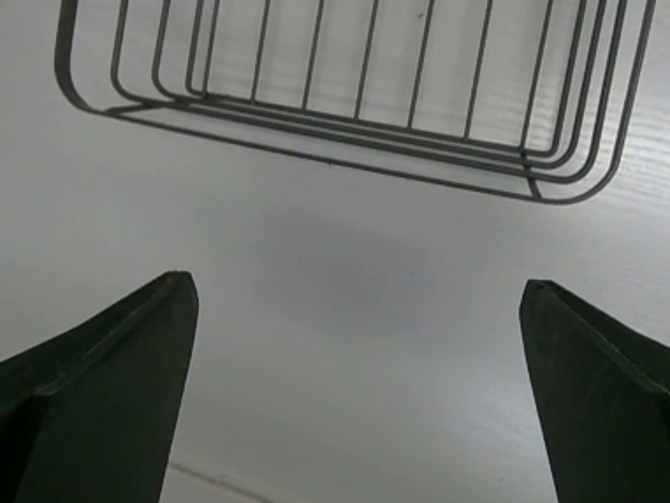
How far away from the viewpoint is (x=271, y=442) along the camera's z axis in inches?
16.96

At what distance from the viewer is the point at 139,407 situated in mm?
118

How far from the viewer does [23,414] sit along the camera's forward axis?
8.0cm

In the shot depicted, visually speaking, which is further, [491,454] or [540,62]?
[491,454]

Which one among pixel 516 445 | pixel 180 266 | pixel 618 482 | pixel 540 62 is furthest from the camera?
pixel 180 266

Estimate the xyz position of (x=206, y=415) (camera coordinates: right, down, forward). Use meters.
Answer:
(-0.079, 0.101, 0.440)

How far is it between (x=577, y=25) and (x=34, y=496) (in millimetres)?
348

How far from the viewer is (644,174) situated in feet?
1.17

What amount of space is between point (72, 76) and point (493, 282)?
0.29 m

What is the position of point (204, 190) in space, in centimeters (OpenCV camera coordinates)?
(-7.8, -3.7, 42.2)

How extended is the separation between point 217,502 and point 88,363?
372mm

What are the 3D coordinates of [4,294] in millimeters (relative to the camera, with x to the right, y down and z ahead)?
(-218, 28, 468)

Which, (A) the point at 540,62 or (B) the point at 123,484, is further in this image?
(A) the point at 540,62

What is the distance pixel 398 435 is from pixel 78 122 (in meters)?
0.28

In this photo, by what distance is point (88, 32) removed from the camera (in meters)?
0.43

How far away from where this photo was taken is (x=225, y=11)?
0.40 m

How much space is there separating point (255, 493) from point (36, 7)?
33.5cm

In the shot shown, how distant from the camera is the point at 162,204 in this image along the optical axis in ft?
1.41

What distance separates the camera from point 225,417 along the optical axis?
1.433 ft

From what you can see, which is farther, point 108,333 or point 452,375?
point 452,375

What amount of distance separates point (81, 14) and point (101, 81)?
4.4 cm

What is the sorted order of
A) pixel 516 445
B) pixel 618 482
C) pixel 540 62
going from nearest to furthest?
pixel 618 482 → pixel 540 62 → pixel 516 445

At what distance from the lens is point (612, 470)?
0.320 feet
